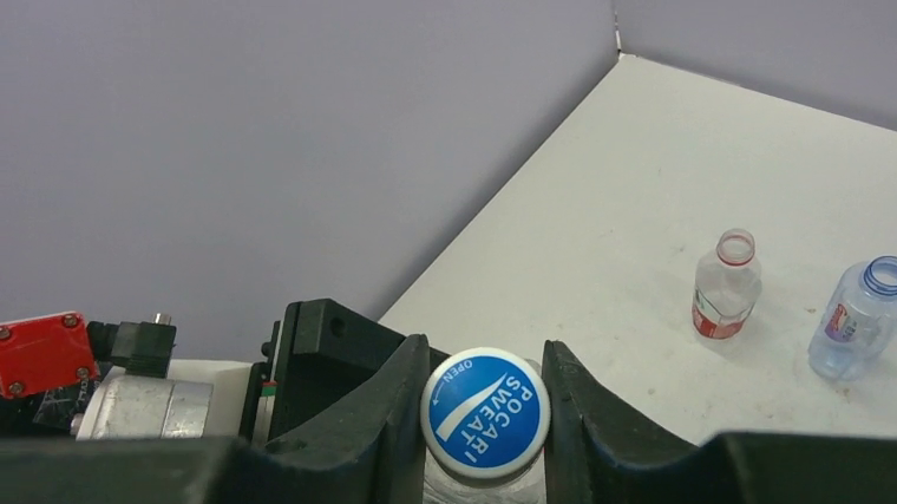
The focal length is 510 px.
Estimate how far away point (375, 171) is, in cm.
62.9
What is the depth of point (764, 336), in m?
0.567
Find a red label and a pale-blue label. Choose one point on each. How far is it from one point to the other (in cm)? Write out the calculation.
Red label: at (719, 324), depth ≈ 52.6 cm
Pale-blue label: at (865, 319), depth ≈ 41.1 cm
Offset in the image plane ≈ 7.1 cm
Depth offset = 52.6 - 41.1 = 11.5 cm
Distance = √(offset in the image plane² + depth offset²) = √(7.1² + 11.5²) = 13.5 cm
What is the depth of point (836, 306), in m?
0.434
